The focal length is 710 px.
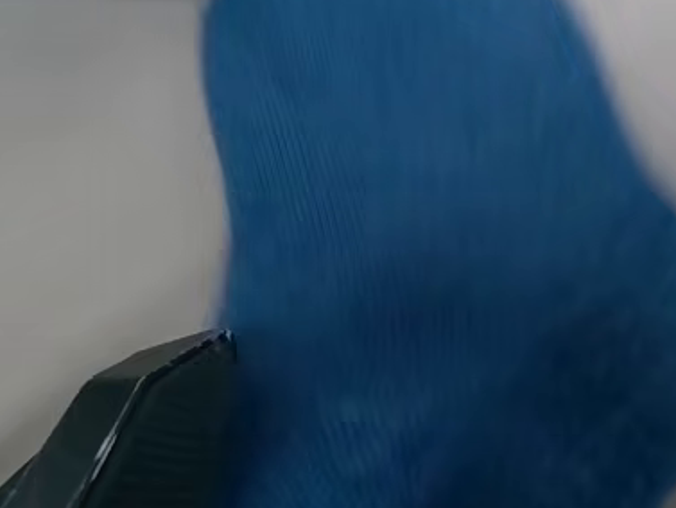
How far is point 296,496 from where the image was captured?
0.089 metres

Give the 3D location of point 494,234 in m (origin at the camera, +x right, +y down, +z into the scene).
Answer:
(0.022, -0.003, 0.099)

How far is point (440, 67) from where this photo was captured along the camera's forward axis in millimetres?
114

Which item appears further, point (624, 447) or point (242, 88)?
point (242, 88)

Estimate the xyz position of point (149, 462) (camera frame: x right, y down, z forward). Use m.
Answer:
(-0.019, 0.021, 0.073)

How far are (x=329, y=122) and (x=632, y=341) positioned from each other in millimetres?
56

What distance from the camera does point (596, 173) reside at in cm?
10.4

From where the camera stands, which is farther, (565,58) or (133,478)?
(565,58)

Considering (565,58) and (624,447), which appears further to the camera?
(565,58)

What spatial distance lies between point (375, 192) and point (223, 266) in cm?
3.2

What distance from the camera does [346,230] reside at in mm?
103

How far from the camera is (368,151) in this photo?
0.355 feet

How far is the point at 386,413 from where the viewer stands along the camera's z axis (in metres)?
0.092

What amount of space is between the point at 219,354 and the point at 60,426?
22 mm

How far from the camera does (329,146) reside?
0.361 ft

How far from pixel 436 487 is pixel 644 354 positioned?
3.2 centimetres

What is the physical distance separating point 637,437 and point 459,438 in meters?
0.023

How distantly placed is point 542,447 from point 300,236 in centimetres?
4.5

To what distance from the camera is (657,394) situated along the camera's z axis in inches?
3.43

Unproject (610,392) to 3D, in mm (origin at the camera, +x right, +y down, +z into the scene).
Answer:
(35, 18, 88)

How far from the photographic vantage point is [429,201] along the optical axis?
0.336ft
